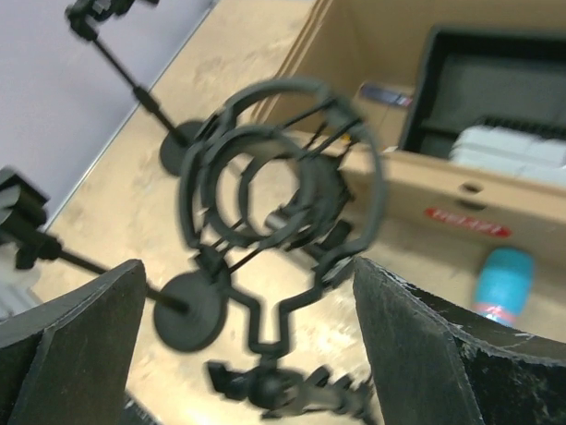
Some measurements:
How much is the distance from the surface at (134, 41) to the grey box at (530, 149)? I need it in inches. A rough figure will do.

29 inches.

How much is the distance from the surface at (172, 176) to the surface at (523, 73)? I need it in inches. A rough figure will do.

20 inches.

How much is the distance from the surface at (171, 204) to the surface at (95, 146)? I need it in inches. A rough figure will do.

11 inches.

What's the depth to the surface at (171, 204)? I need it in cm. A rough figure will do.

63 centimeters.

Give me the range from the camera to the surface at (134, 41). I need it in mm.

778 millimeters.

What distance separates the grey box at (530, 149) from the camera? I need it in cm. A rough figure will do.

33 centimeters.

